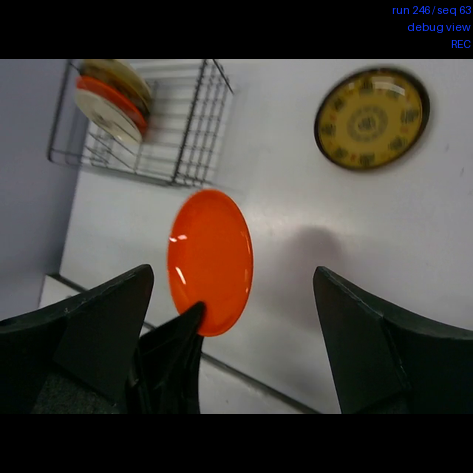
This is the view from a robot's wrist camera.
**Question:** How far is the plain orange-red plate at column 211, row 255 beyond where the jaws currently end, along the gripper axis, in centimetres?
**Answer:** 10.5 cm.

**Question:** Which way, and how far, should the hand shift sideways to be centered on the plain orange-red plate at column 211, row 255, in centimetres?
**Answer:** Left by 3.0 cm.

